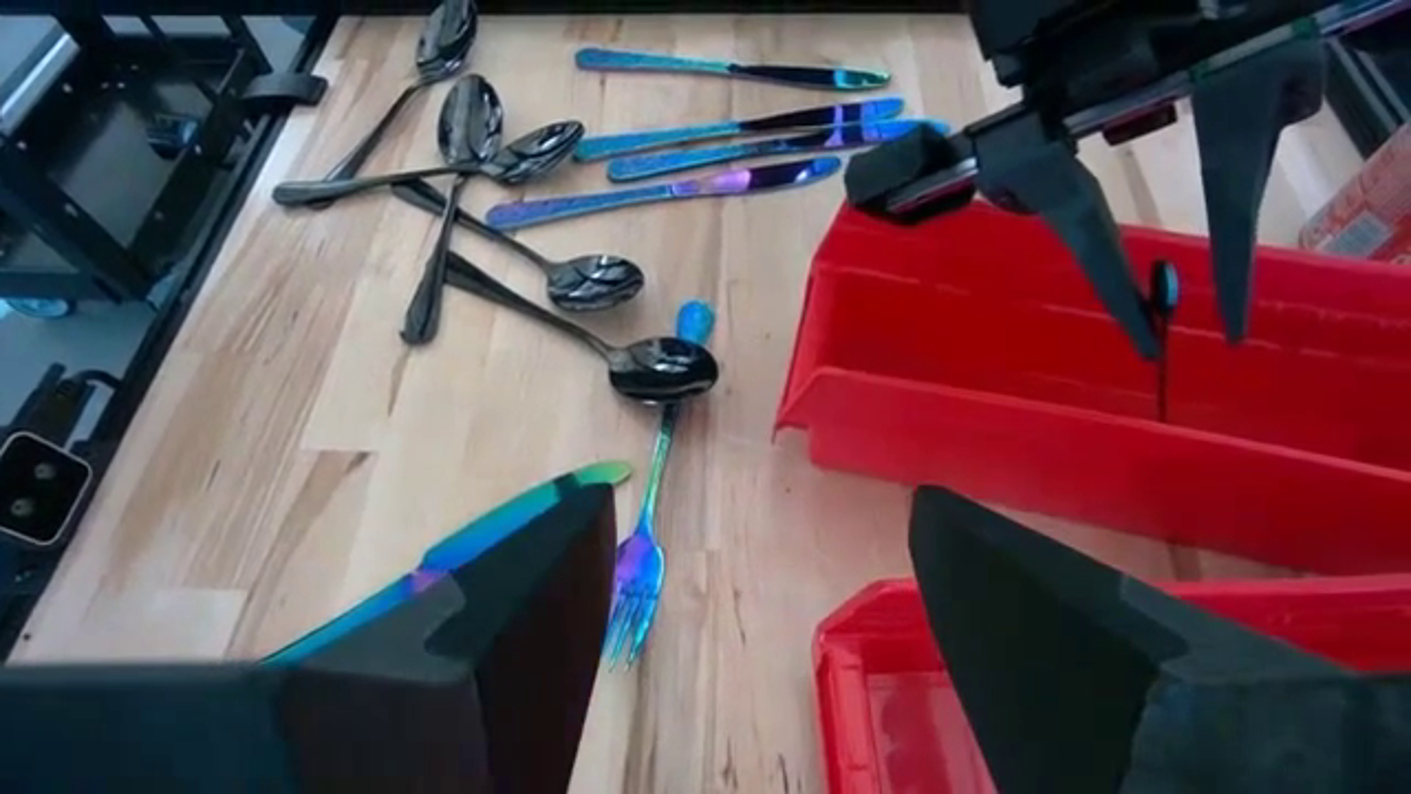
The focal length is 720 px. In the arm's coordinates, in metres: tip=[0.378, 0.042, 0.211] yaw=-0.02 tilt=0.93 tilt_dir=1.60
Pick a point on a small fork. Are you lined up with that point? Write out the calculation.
Small fork: at (640, 572)
Going straight down, the gripper lands at: (763, 729)
Gap right in the picture ≈ -0.054 m
Gap up in the picture ≈ 0.065 m
Picture right, in the arm's axes = (cos(yaw), sin(yaw)) = (cos(-0.02), sin(-0.02)) = (1.000, -0.020)
Picture up, in the arm's axes = (-sin(yaw), cos(yaw)) = (0.020, 1.000)
Move = gap right × picture right + gap up × picture up = -0.054 × (1.000, -0.020) + 0.065 × (0.020, 1.000) = (-0.053, 0.066) m
Target = tip + move = (0.378, 0.042) + (-0.053, 0.066) = (0.325, 0.108) m
Distance to move = √((-0.053)² + 0.066²) = 0.085 m
Lined up (within 0.02 m)? 0.085 ≥ 0.02, so no
